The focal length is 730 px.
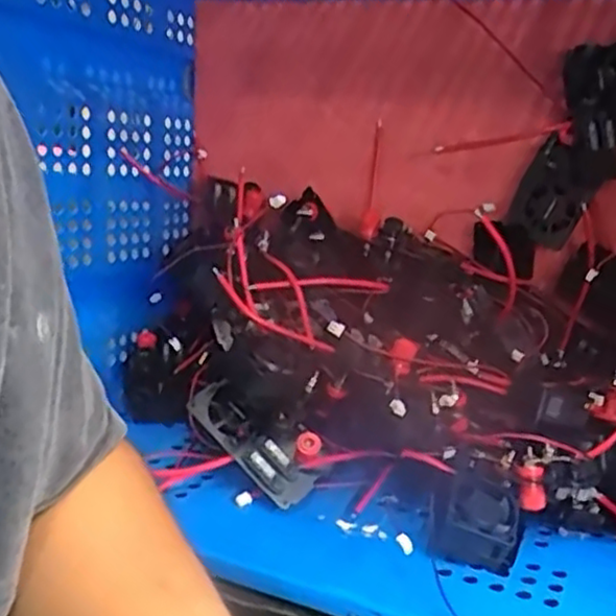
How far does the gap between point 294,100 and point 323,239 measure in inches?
5.67

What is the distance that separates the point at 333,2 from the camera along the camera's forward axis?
0.641m

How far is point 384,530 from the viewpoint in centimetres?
44.4

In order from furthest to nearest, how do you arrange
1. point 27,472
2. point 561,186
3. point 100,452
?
point 561,186, point 100,452, point 27,472

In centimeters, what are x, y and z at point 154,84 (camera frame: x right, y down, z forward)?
(-14.1, -20.5, 68.2)

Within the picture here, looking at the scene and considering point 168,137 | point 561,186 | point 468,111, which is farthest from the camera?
point 168,137

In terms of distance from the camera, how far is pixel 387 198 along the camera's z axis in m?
0.652

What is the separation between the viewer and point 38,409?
10.77 inches

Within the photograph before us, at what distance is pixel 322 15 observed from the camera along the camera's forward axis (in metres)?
0.644

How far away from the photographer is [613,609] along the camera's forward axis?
0.380 m

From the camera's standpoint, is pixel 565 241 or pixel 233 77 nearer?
pixel 565 241

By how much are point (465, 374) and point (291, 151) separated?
0.289m

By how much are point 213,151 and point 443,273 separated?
0.277 meters

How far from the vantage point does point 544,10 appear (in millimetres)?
592

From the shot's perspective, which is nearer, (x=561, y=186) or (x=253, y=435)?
(x=253, y=435)

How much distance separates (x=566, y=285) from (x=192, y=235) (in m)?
0.344

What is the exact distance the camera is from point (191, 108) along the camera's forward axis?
71.0 centimetres

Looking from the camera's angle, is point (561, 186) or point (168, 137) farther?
point (168, 137)

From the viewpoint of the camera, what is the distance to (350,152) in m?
0.651

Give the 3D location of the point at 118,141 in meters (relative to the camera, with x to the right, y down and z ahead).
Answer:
(-0.161, -0.142, 0.635)

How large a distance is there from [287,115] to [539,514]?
16.20 inches

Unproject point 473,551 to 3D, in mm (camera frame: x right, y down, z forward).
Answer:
(94, 139, 409)
